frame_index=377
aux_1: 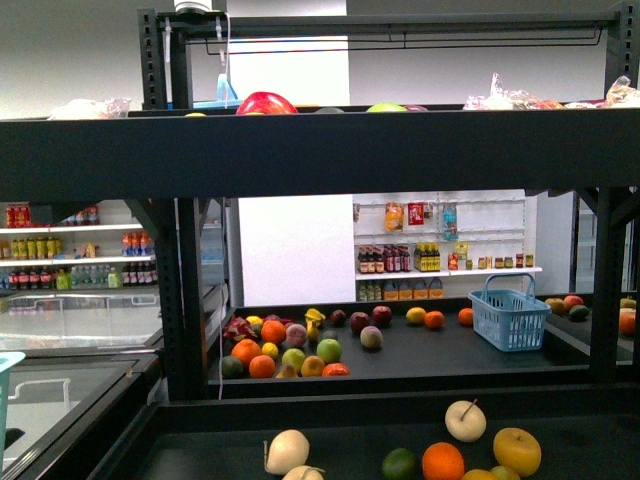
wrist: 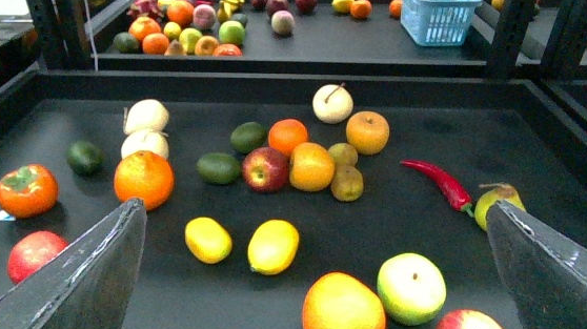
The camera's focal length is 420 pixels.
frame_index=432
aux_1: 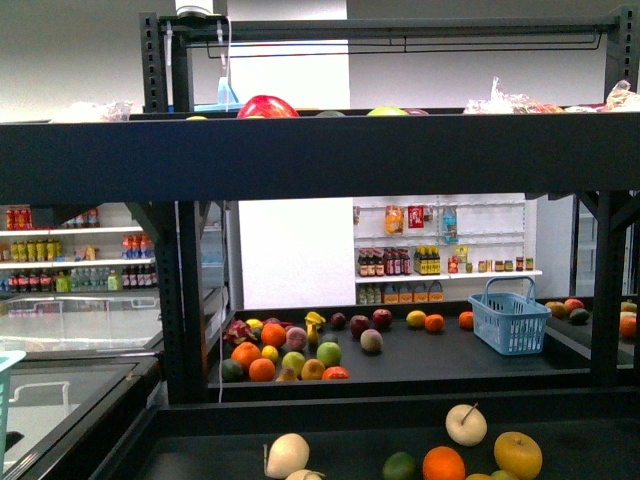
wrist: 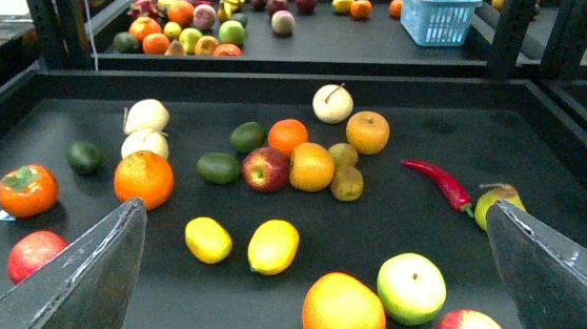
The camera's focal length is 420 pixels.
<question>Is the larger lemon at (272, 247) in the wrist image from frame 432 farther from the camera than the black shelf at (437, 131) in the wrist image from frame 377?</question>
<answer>No</answer>
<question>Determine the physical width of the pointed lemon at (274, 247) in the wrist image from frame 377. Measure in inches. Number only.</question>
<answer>2.7</answer>
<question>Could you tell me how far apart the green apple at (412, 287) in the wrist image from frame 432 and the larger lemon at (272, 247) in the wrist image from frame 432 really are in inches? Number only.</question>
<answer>7.4</answer>
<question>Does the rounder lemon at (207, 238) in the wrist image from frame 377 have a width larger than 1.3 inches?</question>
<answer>Yes</answer>
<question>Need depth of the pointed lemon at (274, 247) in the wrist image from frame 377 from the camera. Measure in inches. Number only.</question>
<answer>22.8</answer>
